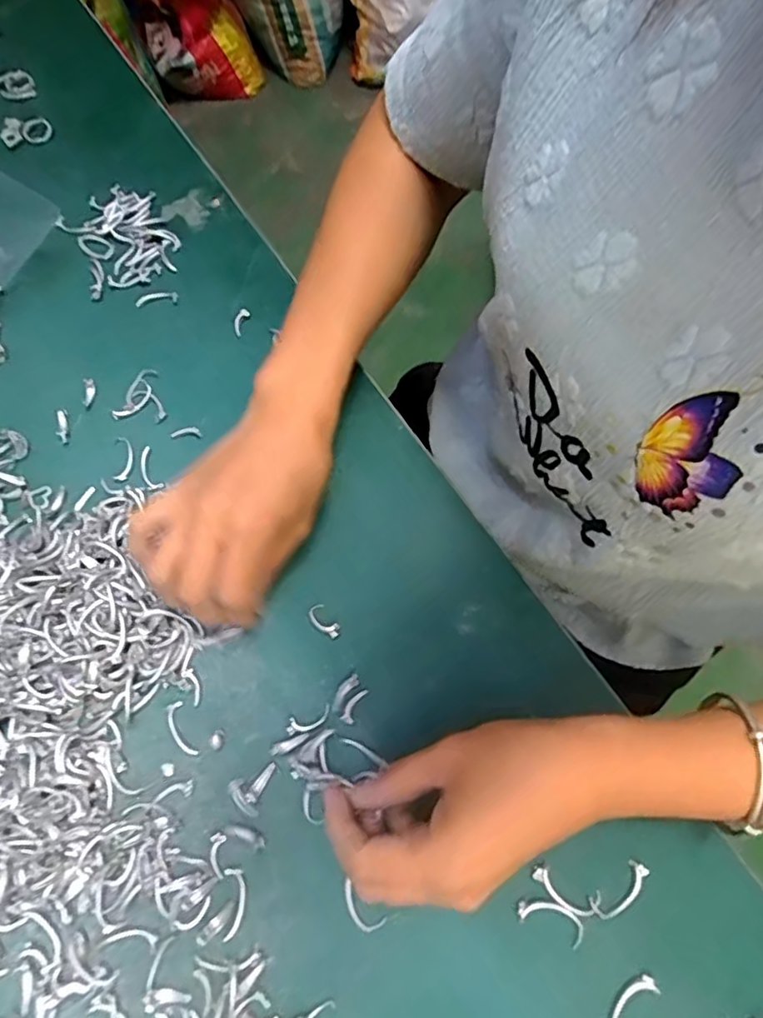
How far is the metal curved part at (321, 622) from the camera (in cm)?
33.9
